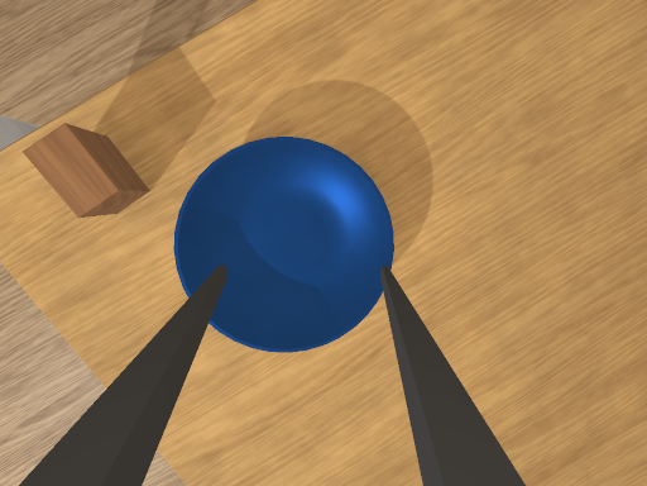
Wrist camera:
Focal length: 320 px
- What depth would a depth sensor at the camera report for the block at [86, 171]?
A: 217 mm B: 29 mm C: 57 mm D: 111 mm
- A
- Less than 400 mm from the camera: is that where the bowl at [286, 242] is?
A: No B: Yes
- B
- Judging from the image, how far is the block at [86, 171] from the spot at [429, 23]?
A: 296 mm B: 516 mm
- A
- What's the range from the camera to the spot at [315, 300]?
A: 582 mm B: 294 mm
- B
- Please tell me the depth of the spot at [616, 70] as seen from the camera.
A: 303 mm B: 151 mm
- A
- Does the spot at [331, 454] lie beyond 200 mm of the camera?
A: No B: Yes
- B
